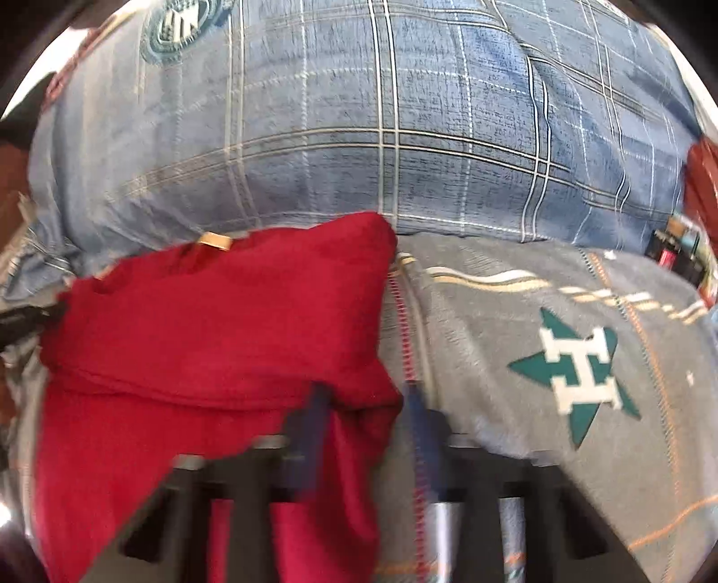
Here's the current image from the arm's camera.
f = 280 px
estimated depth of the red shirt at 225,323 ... 15.2 centimeters
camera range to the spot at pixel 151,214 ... 26.3 centimeters
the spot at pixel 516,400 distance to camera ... 13.0 centimeters
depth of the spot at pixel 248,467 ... 6.5 centimeters
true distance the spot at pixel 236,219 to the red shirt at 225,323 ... 18.3 centimeters
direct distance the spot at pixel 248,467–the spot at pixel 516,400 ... 13.4 centimeters
